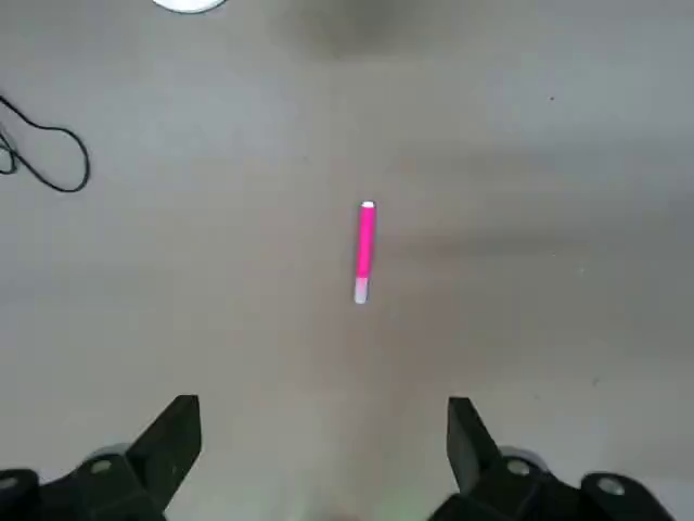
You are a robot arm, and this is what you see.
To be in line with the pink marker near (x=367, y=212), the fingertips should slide 2.4 cm right.
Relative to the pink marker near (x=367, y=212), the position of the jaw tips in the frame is lower.
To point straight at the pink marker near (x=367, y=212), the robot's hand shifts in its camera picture up.
